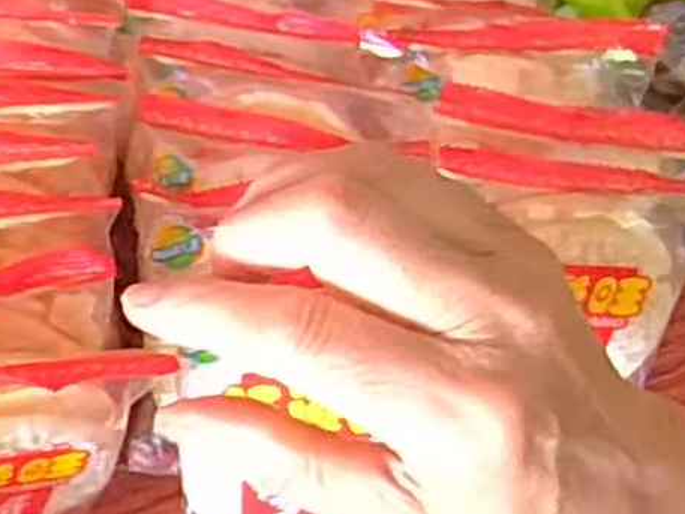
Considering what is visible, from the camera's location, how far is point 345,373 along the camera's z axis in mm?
220

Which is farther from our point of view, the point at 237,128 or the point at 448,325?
the point at 237,128

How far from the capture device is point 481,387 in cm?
21.7

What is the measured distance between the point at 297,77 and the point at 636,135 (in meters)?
0.11

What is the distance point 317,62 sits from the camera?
0.36 meters

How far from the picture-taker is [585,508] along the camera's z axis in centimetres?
24.9

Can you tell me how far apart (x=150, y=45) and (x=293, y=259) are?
0.13 m

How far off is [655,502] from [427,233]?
9.4cm

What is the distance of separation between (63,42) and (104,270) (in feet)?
0.30

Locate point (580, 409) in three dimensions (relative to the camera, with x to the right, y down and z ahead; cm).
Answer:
(5.4, 3.5, 24.7)

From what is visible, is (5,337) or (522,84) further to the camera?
(522,84)

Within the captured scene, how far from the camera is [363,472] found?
245 mm

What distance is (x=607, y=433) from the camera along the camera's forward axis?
255mm

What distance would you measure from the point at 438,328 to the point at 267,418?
0.04 meters

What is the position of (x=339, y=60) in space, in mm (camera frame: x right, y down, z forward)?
(-1, -67, 357)

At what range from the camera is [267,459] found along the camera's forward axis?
238 millimetres

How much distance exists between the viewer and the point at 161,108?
0.32 meters

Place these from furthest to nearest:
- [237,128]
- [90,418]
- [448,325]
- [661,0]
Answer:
[661,0], [237,128], [90,418], [448,325]

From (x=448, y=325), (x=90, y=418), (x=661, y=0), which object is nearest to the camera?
(x=448, y=325)

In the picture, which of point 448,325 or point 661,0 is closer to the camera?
point 448,325

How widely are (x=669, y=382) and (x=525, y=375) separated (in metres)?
0.19

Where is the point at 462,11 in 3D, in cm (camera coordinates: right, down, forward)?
(4.2, -8.6, 37.2)

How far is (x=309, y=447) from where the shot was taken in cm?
24.1
